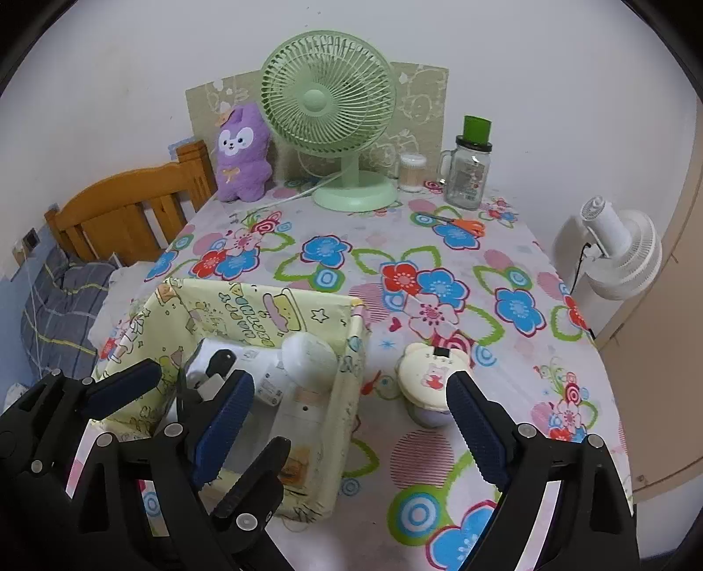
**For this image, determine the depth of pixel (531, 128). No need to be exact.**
435 mm.

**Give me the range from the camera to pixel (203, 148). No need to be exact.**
509 mm.

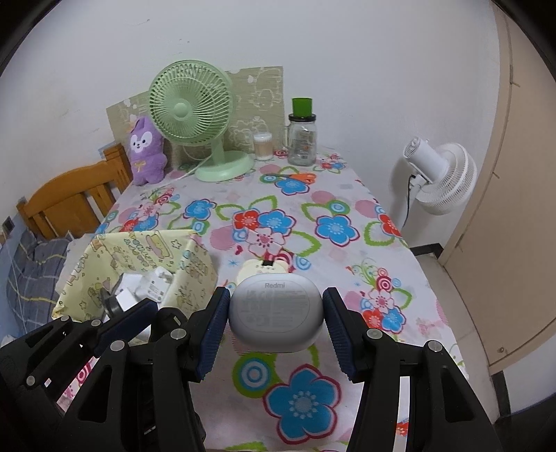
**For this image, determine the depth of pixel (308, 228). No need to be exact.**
378 mm.

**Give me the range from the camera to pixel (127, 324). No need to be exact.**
100 mm.

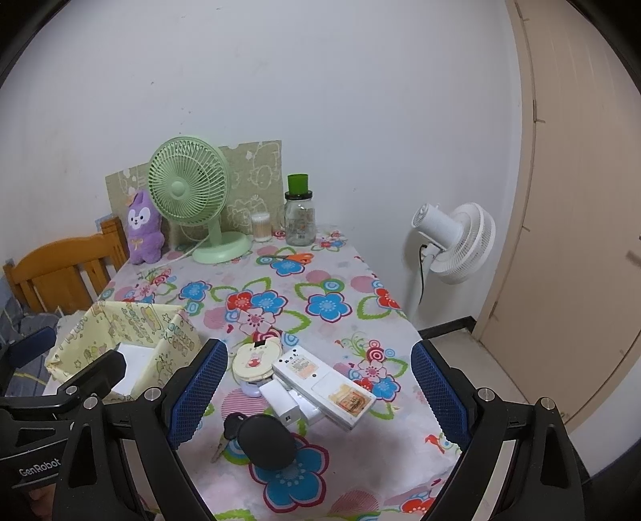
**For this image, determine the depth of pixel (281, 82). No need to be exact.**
533 mm.

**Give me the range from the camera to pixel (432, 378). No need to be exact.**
87 mm.

